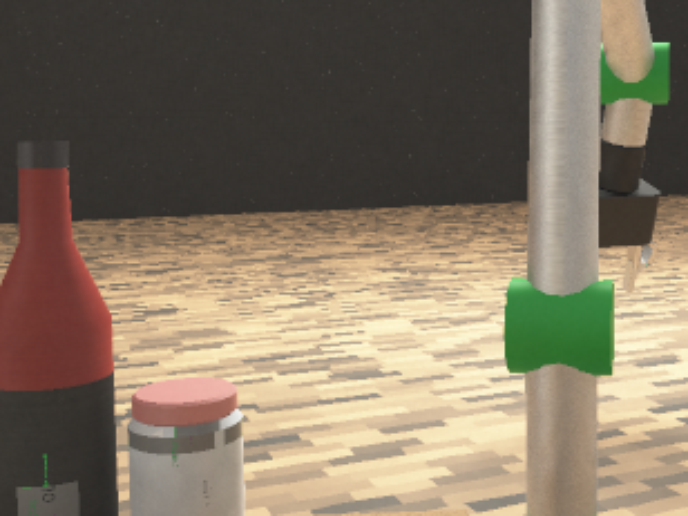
Measured in 3D, the distance from the jar seen at 182,485 to the bottle seen at 52,385 is 3.9in.
Looking at the bottle seen at 52,385 and the surface at 260,441, the camera sits closer to the bottle seen at 52,385.
Straight-line distance, the surface at 260,441 to the surface at 137,367: 15.1in.
Measured from the camera, the jar seen at 182,485 is 23.6in away.
Straight-line distance, the surface at 193,465 to the surface at 530,228: 10.2in.
The camera sees the surface at 137,367 at a depth of 50.9in.
In this image, the depth of the surface at 115,273 is roughly 86.8in.
